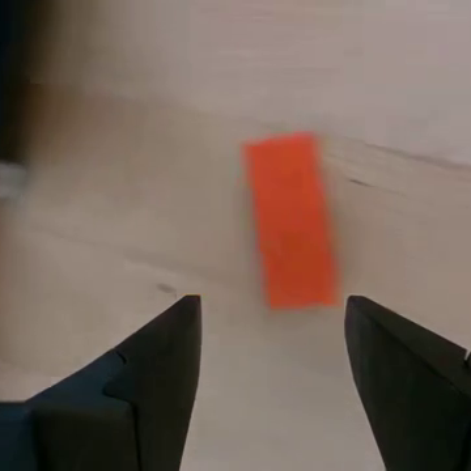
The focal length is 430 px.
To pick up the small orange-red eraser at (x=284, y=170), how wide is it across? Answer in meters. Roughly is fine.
Approximately 0.02 m.
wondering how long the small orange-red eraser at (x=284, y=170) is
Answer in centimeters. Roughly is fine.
Approximately 5 cm.
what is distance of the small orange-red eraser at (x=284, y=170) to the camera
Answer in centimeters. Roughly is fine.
Approximately 13 cm.
